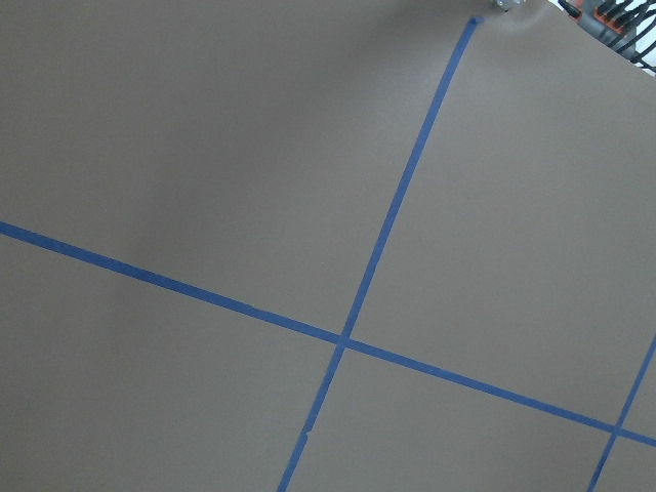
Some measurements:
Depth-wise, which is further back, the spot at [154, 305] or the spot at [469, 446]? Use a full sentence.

Of the spot at [154, 305] and the spot at [469, 446], the more remote from the camera is the spot at [469, 446].

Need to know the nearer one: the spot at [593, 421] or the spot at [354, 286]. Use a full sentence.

Of the spot at [593, 421] and the spot at [354, 286], nearest the camera position is the spot at [354, 286].

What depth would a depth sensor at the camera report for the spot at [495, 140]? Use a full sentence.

The spot at [495, 140] is at a depth of 0.50 metres.

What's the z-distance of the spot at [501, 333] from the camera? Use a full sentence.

From the viewpoint of this photo, the spot at [501, 333] is 0.54 metres away.

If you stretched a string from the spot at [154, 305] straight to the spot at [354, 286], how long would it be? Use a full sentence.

Taking depth into account, the spot at [154, 305] and the spot at [354, 286] are 0.19 metres apart.

